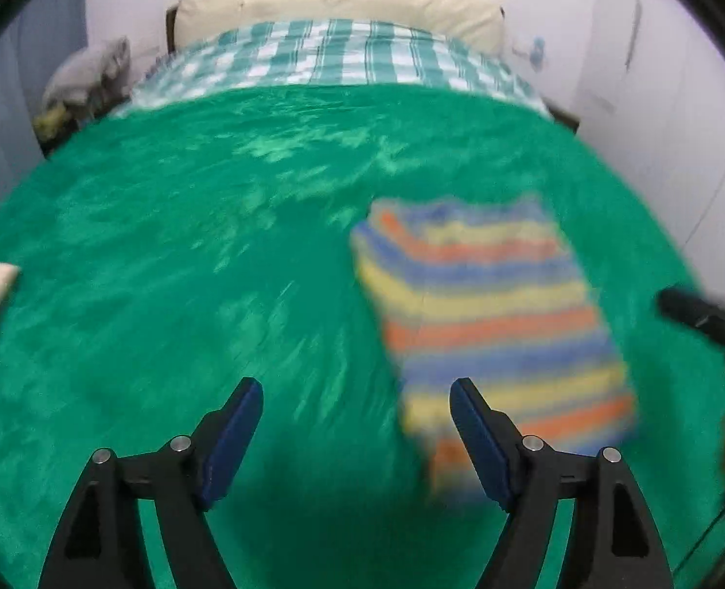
Question: Checking: how far is the point at (142, 370) from my camera right now?
Answer: About 16.9 centimetres

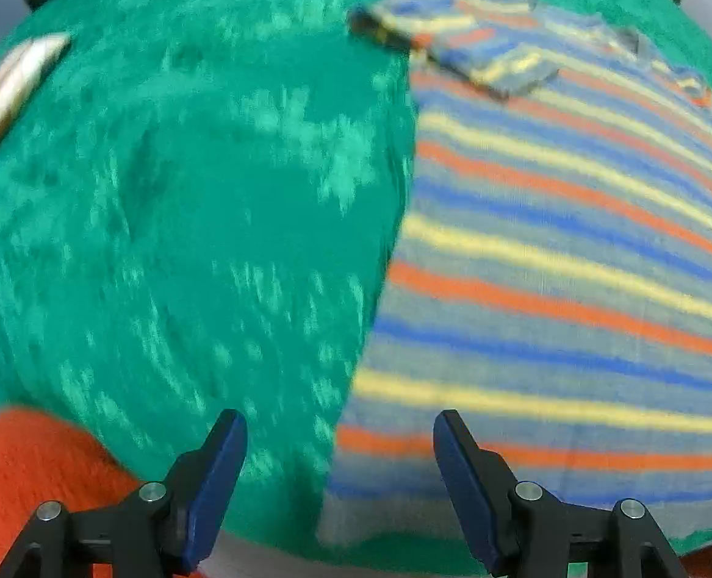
Question: Checking: how far is the point at (310, 394) from my camera right now?
Answer: About 16.3 centimetres

